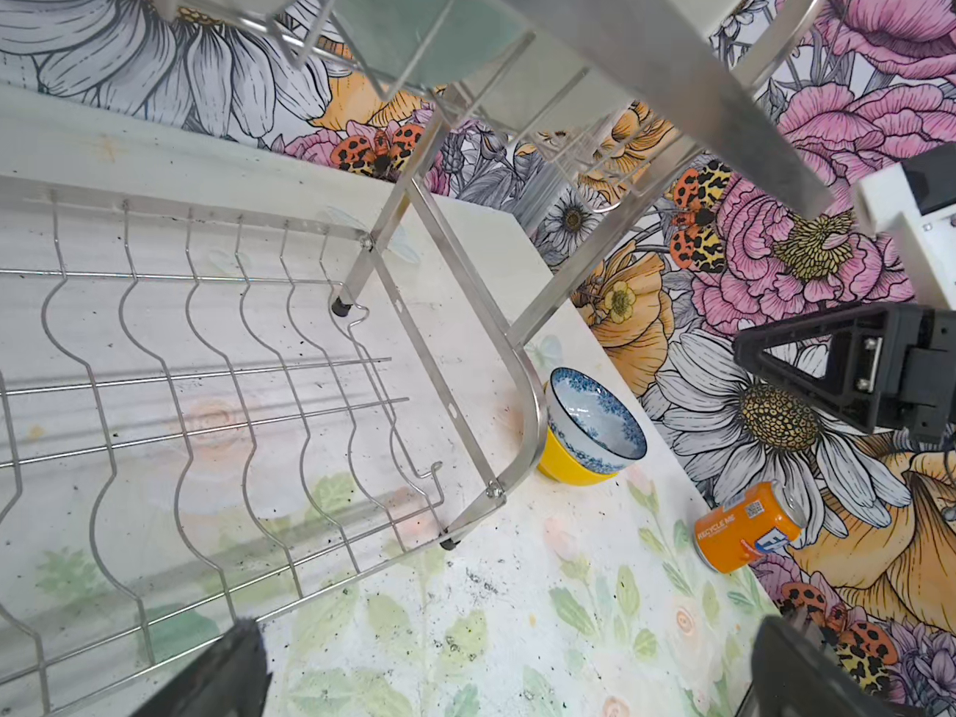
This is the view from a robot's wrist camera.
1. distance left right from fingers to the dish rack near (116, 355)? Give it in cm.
Left by 25.7 centimeters.
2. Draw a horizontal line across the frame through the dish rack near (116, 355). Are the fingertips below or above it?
Below.
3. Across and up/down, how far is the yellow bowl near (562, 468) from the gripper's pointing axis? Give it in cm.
Right by 5.3 centimeters, down by 21.0 centimeters.
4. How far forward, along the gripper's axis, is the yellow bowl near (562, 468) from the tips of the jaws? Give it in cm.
Approx. 32.9 centimeters.
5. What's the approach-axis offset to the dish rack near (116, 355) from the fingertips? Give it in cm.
Approx. 23.6 centimeters.
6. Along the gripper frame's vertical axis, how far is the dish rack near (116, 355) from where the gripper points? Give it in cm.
Down by 5.1 centimeters.
